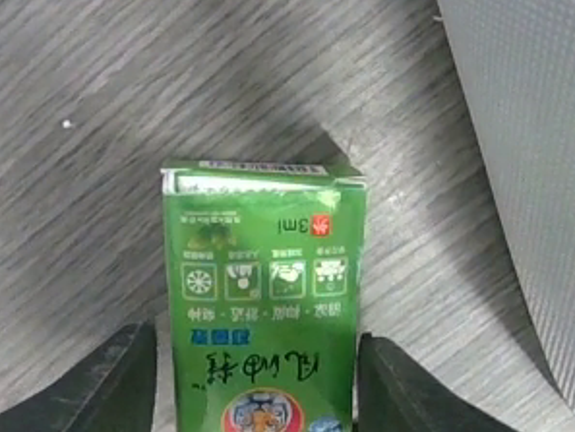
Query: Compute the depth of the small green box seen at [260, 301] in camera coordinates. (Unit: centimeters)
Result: ~13.1 centimeters
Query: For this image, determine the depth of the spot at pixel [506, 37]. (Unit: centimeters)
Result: ~10.6 centimeters
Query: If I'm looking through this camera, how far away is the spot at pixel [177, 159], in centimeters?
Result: ~13.7 centimeters
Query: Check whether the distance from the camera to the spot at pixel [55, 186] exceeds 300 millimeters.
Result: no
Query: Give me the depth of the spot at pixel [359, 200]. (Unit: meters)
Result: ~0.130 meters
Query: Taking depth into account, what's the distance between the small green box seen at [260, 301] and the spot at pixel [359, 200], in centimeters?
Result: ~2.4 centimeters
